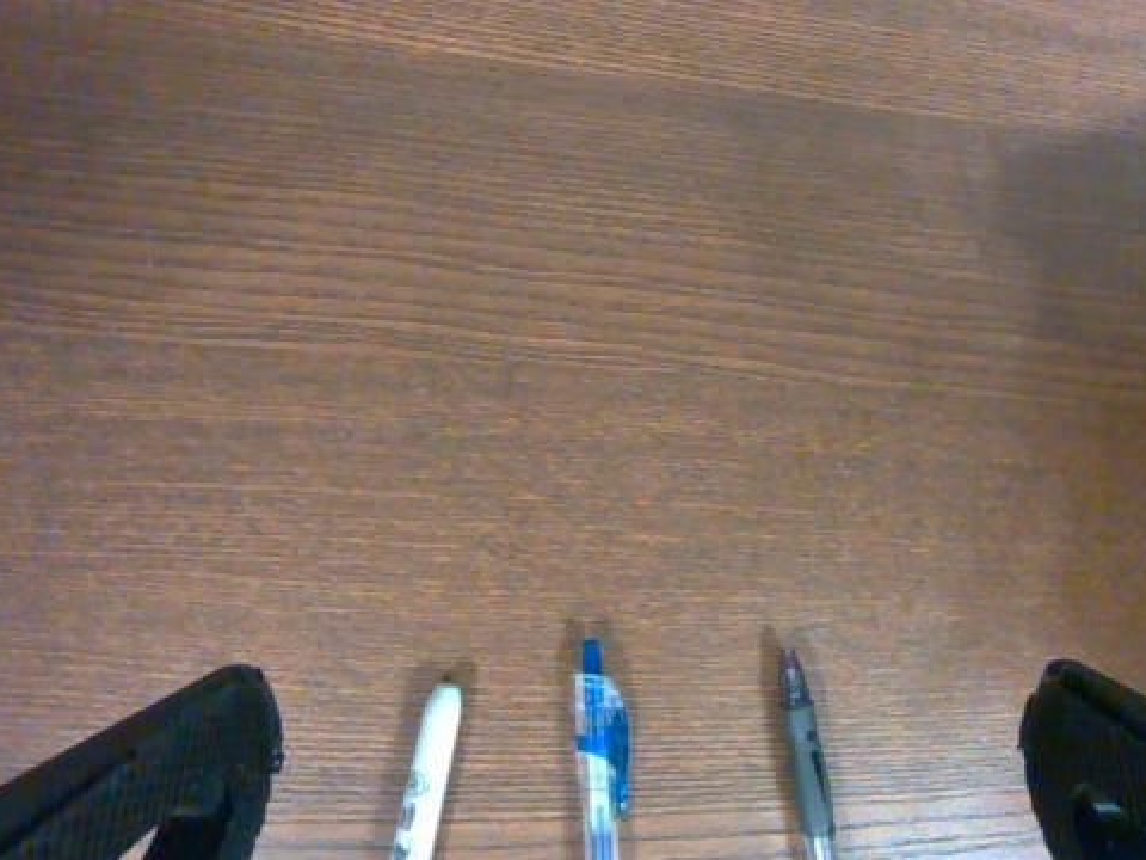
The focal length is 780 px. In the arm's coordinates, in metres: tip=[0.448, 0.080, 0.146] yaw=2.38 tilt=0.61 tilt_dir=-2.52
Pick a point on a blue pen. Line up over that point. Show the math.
Blue pen: pixel (600, 703)
Going straight down, the gripper lands at: (597, 605)
Offset right in the picture ≈ 0.001 m
Offset up in the picture ≈ -0.029 m
Picture right, in the arm's axes = (cos(yaw), sin(yaw)) = (cos(2.38), sin(2.38)) = (-0.724, 0.690)
Picture up, in the arm's axes = (-sin(yaw), cos(yaw)) = (-0.690, -0.724)
Move = offset right × picture right + offset up × picture up = 0.001 × (-0.724, 0.690) + (-0.029) × (-0.690, -0.724) = (0.019, 0.022) m
New position = tip + move = (0.448, 0.080) + (0.019, 0.022) = (0.467, 0.102) m
Length of the move = √(0.019² + 0.022²) = 0.029 m
Already lined up (within 0.02 m)? 0.029 ≥ 0.02, so no
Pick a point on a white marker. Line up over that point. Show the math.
White marker: pixel (440, 715)
Going straight down, the gripper lands at: (597, 605)
Offset right in the picture ≈ -0.046 m
Offset up in the picture ≈ -0.031 m
Picture right, in the arm's axes = (cos(yaw), sin(yaw)) = (cos(2.38), sin(2.38)) = (-0.724, 0.690)
Picture up, in the arm's axes = (-sin(yaw), cos(yaw)) = (-0.690, -0.724)
Move = offset right × picture right + offset up × picture up = -0.046 × (-0.724, 0.690) + (-0.031) × (-0.690, -0.724) = (0.055, -0.009) m
New position = tip + move = (0.448, 0.080) + (0.055, -0.009) = (0.503, 0.071) m
Length of the move = √(0.055² + (-0.009)²) = 0.056 m
Already lined up (within 0.02 m)? 0.056 ≥ 0.02, so no
